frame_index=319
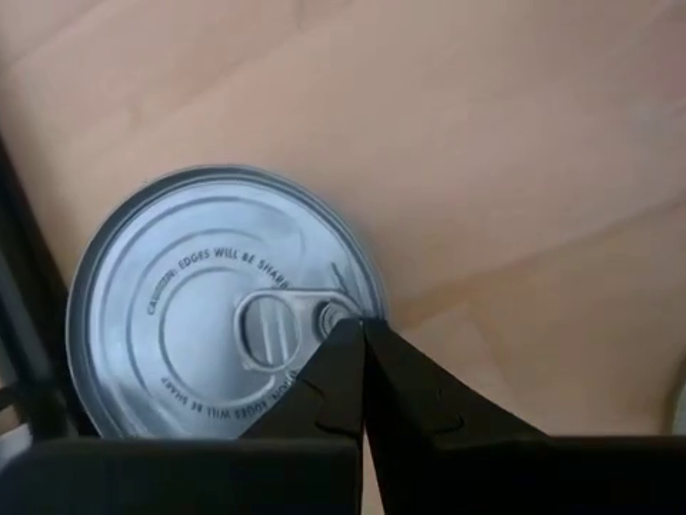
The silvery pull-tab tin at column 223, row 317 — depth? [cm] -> It's roughly 13.0 centimeters from the lens.
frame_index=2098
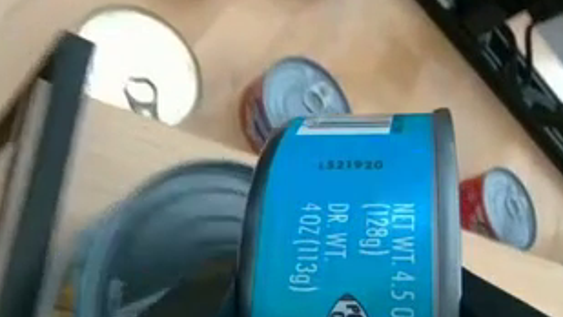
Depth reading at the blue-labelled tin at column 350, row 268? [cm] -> 8.5 centimeters from the camera.
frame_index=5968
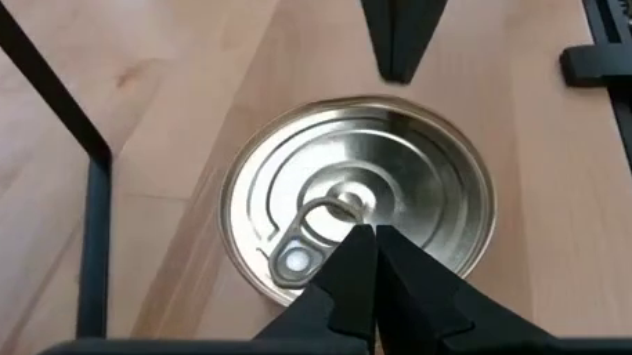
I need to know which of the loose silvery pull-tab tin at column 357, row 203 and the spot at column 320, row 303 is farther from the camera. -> The loose silvery pull-tab tin at column 357, row 203 sits farther back.
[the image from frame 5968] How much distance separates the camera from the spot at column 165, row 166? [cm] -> I'd say 22.2 centimeters.
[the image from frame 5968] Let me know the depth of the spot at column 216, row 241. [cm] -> I'd estimate 19.3 centimeters.
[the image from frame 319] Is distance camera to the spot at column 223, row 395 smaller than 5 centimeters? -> no
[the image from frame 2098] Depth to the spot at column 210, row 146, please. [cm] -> Somewhere near 25.4 centimeters.
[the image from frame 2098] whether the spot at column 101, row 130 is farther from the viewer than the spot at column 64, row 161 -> yes
